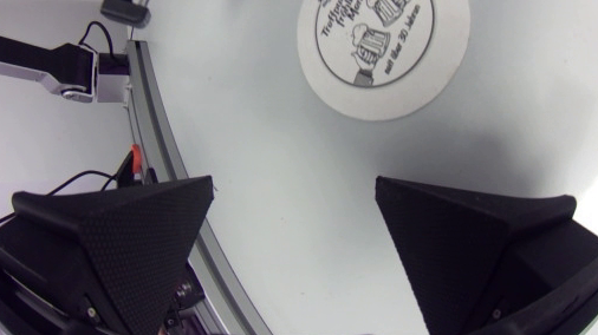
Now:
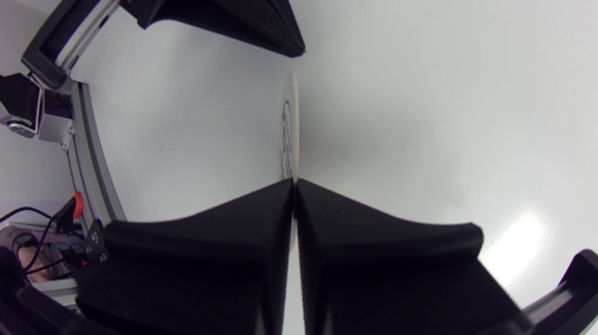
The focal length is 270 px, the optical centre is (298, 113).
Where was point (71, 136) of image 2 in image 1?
[129, 91]
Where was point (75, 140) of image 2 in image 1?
[132, 95]
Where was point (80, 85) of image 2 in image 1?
[138, 43]
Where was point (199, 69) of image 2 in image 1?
out of view
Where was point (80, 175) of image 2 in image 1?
[138, 127]
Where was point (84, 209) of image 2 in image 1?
[141, 160]
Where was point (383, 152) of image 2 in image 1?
[473, 18]
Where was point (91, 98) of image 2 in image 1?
[150, 53]
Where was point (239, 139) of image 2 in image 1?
[286, 40]
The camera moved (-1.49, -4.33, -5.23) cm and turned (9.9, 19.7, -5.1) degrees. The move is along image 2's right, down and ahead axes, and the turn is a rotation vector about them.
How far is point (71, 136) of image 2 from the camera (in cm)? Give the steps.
Same point in image 1: (129, 91)
Lens distortion: too large to triangulate
Depth ≈ 30.6 cm
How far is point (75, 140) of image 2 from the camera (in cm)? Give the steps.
Same point in image 1: (132, 95)
Lens distortion: too large to triangulate
Depth ≈ 29.9 cm
